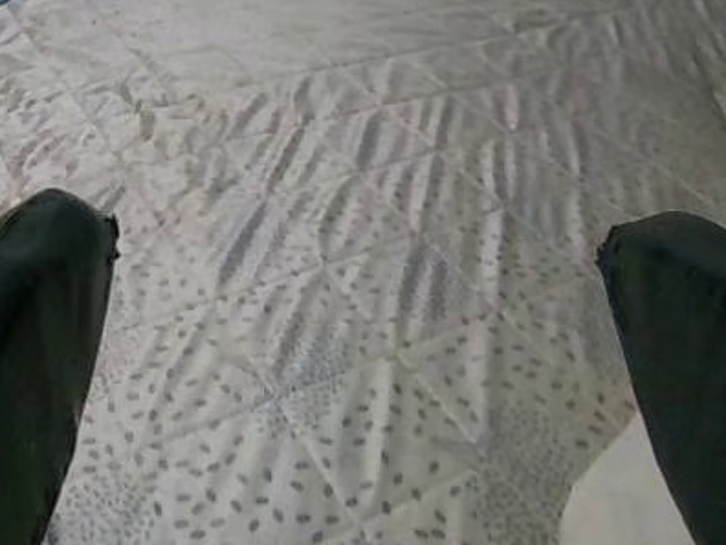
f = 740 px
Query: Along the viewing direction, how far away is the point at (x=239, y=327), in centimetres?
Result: Approximately 55.6 cm.
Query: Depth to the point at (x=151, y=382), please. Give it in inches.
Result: About 20.1 in from the camera.
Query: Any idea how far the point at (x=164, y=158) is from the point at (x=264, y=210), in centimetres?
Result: My estimate is 12.3 cm.
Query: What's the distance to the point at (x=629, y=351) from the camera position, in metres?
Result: It's roughly 0.104 m from the lens.
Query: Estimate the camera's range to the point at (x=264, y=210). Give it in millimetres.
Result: Its depth is about 654 mm.
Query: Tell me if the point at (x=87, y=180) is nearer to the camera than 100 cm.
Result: Yes
